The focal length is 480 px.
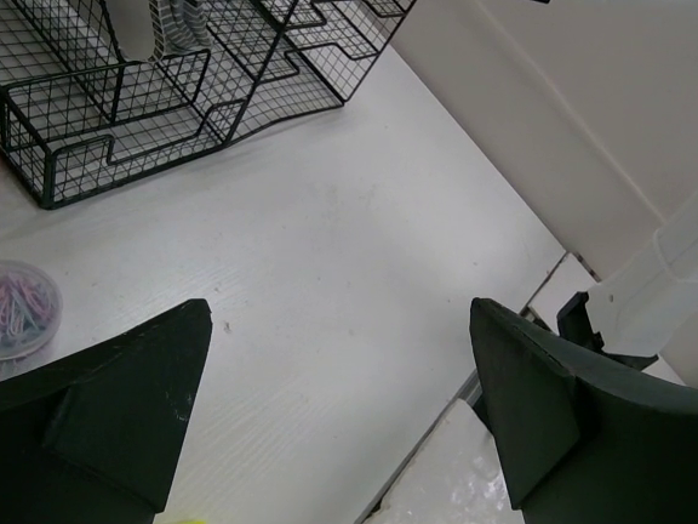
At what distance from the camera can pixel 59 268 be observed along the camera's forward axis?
34.6cm

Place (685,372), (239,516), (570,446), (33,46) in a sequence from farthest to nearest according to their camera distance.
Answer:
(685,372)
(33,46)
(239,516)
(570,446)

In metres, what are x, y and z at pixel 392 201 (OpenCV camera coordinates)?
(0.053, -0.074, 0.585)

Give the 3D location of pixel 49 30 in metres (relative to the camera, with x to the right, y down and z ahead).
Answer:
(-0.279, -0.215, 0.438)

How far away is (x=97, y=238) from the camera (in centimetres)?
37.2

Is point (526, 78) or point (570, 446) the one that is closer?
point (570, 446)

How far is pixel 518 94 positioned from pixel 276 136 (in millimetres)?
403

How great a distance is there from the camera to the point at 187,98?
0.489 metres

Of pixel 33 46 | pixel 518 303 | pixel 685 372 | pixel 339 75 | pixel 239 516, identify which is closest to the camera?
pixel 239 516

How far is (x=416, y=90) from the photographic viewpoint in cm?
76.5

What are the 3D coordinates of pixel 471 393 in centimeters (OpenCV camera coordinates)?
(12.8, 13.6, 49.2)

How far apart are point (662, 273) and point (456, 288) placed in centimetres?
23.7

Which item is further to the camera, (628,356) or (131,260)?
(628,356)

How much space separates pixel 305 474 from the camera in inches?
14.23

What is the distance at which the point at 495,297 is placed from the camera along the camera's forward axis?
1.945 ft

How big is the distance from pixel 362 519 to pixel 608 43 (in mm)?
653

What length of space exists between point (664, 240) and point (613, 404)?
351 mm

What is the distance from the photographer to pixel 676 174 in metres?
0.637

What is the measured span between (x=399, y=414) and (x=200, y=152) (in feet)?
1.027

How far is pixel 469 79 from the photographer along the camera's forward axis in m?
0.754

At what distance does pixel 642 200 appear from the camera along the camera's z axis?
673mm

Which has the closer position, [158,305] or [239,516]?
[239,516]

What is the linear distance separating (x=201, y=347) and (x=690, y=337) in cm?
82.1
